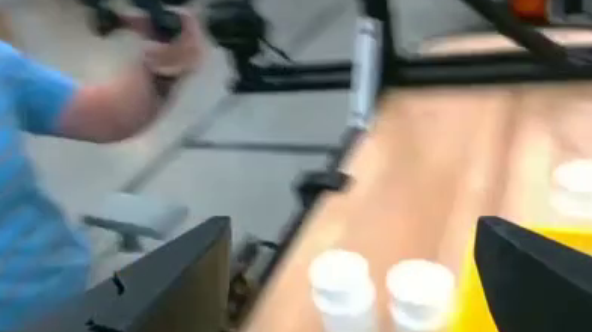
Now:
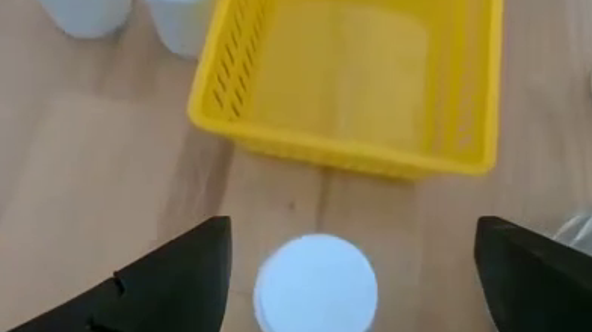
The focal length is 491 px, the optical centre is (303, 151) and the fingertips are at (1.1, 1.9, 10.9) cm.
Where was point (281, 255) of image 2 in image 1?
out of view
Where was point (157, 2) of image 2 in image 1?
[405, 331]
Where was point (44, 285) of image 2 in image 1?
out of view
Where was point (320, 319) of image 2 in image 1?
out of view
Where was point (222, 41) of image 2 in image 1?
out of view
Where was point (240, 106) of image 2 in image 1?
out of view
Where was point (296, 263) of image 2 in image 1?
out of view
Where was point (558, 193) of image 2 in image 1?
out of view
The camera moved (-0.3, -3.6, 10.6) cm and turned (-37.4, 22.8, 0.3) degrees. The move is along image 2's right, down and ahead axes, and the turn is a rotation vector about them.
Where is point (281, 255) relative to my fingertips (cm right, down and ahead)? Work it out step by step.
In image 1: out of view, so can't triangulate
Estimated depth ≈ 15.0 cm
Right of the camera = (x - centre x) * depth / focal length = (281 - 303) * 15.0 / 491 = -0.7 cm
Down from the camera = (y - centre y) * depth / focal length = (255 - 151) * 15.0 / 491 = 3.2 cm
Offset = (right, down, depth) - fingertips = (-0.7, 3.2, 15.0) - (1.1, 1.9, 10.9) = (-1.8, 1.3, 4.1) cm
Between the fingers? no
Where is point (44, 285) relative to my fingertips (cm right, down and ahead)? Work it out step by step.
In image 1: out of view, so can't triangulate
Estimated depth ≈ 21.0 cm
Right of the camera = (x - centre x) * depth / focal length = (44 - 303) * 21.0 / 491 = -11.1 cm
Down from the camera = (y - centre y) * depth / focal length = (285 - 151) * 21.0 / 491 = 5.7 cm
Offset = (right, down, depth) - fingertips = (-11.1, 5.7, 21.0) - (1.1, 1.9, 10.9) = (-12.2, 3.8, 10.1) cm
Between the fingers? no
